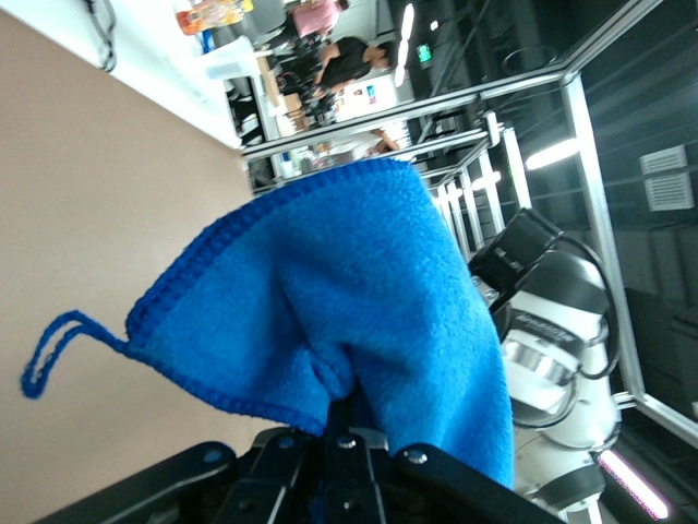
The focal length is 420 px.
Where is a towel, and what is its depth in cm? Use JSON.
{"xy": [331, 288], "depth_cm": 12.2}
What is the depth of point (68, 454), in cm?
48.8
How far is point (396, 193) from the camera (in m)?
0.127
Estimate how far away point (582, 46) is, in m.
1.357
